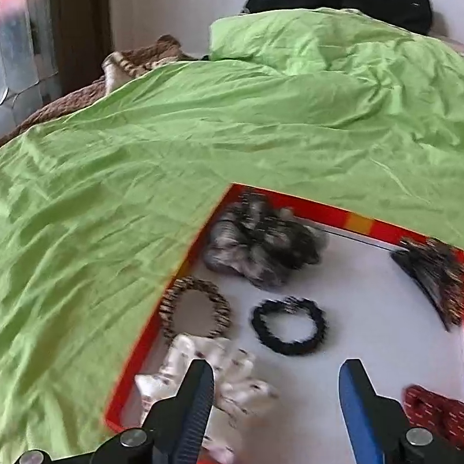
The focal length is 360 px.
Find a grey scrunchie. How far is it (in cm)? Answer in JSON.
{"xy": [260, 244], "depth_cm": 28.9}
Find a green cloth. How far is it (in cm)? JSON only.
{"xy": [338, 122], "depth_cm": 54.8}
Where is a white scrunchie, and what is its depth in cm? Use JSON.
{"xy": [234, 388], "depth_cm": 21.7}
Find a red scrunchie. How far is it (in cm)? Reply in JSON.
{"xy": [451, 417], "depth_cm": 21.4}
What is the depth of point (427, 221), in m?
0.415
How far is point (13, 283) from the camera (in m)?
0.258
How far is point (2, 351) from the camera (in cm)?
22.2
